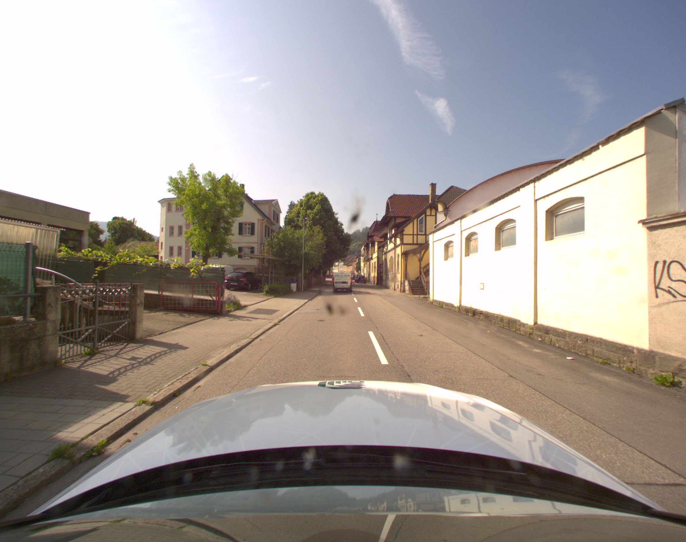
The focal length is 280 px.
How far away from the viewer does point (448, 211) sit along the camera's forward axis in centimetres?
1772

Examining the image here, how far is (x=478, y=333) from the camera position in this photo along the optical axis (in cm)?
772

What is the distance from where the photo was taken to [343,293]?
2385 cm

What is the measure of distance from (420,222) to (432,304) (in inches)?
714

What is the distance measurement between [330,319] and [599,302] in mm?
7032

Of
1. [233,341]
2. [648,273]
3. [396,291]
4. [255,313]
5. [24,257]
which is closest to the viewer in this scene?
[24,257]

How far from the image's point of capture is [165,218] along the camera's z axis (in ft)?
130

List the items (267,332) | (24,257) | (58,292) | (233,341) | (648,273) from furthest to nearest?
(267,332), (233,341), (648,273), (58,292), (24,257)

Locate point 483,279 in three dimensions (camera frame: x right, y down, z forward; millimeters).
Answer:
(4907, 299, 10051)

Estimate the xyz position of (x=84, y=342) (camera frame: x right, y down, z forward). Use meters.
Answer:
(-4.52, 1.24, 4.85)

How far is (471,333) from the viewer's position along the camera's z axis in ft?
25.5

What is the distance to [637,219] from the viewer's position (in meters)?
4.73

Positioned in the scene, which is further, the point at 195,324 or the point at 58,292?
the point at 195,324

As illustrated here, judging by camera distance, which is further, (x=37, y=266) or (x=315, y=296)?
(x=315, y=296)

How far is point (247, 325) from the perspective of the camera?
8.27m

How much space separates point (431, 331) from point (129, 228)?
257 ft

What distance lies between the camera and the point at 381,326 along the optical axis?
8.49m

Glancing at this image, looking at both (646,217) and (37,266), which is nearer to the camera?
(37,266)

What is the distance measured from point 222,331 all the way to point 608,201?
8.62 meters

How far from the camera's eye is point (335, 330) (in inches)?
310

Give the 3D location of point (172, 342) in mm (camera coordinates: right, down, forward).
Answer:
(-3595, 1474, 5862)

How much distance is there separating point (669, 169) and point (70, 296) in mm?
9744

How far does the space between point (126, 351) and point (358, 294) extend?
61.6 ft
